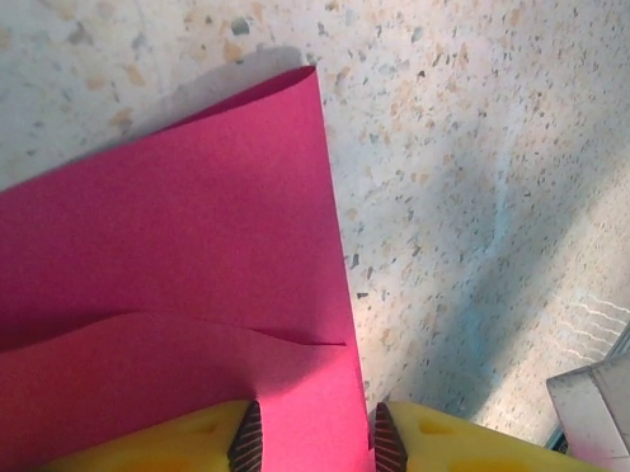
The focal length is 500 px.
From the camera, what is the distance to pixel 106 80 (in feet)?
0.187

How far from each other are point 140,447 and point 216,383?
0.055ft

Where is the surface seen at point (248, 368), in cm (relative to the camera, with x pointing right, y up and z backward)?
(-1.2, -2.3, -8.7)

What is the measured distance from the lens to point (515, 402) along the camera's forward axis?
0.241 m

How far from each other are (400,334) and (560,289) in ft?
0.474

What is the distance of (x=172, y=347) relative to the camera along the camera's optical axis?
74mm

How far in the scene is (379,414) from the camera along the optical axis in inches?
3.46

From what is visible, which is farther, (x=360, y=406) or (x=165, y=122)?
(x=360, y=406)

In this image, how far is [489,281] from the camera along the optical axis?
165mm

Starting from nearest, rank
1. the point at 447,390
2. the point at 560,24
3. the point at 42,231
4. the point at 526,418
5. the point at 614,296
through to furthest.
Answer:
the point at 42,231 < the point at 560,24 < the point at 447,390 < the point at 526,418 < the point at 614,296

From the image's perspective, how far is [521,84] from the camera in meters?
0.137

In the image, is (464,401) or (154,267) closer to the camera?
(154,267)

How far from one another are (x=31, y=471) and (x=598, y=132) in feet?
0.719

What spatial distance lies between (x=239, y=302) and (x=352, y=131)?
1.46 inches

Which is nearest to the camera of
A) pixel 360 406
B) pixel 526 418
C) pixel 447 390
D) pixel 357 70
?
pixel 357 70

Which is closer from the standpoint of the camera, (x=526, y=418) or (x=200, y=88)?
(x=200, y=88)

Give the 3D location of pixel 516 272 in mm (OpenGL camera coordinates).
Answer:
(74, -13, -182)

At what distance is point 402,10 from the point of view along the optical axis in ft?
0.298

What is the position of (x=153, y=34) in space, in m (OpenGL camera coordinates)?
(-0.019, 0.024, -0.059)

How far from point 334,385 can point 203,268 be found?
4.9 centimetres

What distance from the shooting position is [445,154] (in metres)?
0.118

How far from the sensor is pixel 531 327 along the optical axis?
220 mm
